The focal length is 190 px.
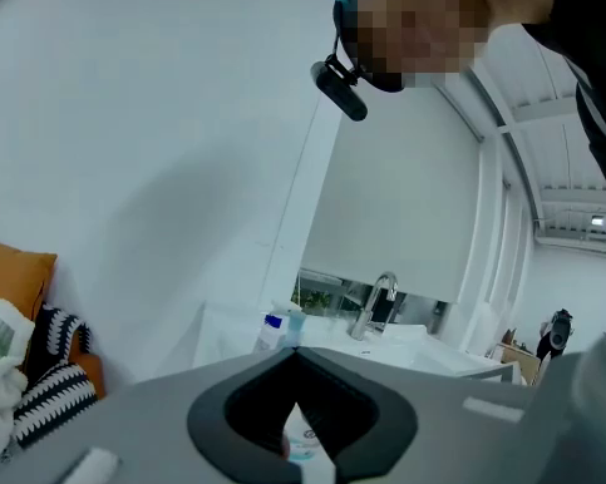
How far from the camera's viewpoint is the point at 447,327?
4.422 feet

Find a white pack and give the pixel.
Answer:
[304,440]

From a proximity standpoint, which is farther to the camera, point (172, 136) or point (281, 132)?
point (281, 132)

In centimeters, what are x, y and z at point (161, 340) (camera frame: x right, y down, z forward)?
(-41.5, 28.5, 42.8)

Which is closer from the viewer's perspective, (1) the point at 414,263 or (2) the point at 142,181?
(2) the point at 142,181

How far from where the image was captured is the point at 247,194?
49.5 cm

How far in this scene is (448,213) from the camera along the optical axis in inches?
44.29

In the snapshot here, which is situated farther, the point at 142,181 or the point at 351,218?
the point at 351,218

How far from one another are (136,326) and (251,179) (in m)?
0.542

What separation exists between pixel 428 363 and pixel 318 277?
1.864 feet

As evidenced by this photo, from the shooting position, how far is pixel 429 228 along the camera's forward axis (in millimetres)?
1044

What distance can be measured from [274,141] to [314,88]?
253mm

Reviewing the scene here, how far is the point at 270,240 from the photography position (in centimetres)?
52.7

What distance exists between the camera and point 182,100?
15.88 inches

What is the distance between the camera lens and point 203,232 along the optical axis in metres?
0.461

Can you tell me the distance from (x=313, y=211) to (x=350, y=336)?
17.29 inches

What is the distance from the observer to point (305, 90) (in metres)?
0.528

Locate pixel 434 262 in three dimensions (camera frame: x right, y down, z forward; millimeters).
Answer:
(865, 125, 1102)
